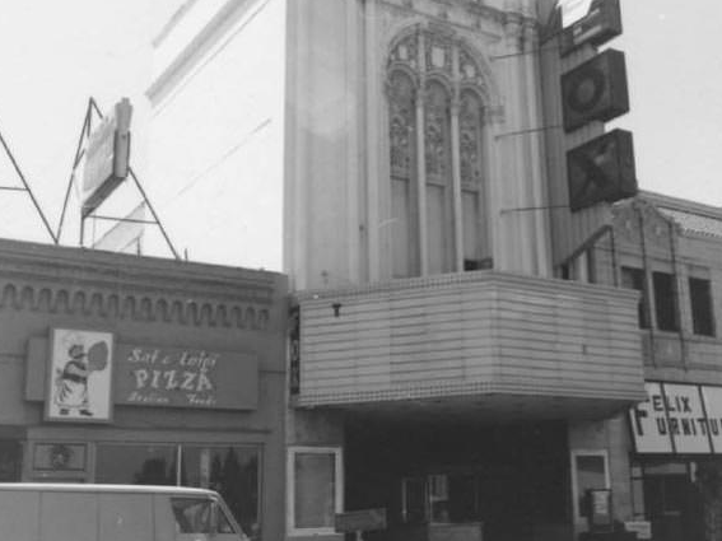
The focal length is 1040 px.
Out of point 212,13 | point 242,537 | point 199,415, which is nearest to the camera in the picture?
point 242,537

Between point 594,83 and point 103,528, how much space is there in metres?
17.6

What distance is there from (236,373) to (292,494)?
292 cm

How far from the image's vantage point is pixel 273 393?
23.5 metres

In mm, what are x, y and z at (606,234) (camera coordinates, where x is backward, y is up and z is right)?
(-30244, 1047, 7224)

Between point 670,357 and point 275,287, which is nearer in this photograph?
point 275,287

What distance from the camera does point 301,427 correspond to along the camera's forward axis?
23465 millimetres

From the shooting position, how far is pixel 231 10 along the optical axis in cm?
2824

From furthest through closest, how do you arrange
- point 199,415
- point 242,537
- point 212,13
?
point 212,13
point 199,415
point 242,537

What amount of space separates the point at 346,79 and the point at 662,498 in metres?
14.9

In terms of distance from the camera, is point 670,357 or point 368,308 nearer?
point 368,308

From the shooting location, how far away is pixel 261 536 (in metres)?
22.5

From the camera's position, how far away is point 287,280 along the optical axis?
2403cm

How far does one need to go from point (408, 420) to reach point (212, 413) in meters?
5.04

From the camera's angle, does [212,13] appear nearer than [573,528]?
No

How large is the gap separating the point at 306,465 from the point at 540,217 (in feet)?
31.1

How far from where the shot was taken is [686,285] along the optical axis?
104ft

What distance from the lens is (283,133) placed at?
81.4 ft

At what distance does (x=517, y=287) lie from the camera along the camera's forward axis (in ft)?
73.6

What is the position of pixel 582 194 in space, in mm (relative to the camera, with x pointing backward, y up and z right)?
(-27127, 2014, 5839)

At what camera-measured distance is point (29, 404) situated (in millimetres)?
20819

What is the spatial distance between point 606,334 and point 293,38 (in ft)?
33.9

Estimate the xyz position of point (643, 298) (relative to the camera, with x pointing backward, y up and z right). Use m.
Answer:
(-30.44, -0.83, 8.37)
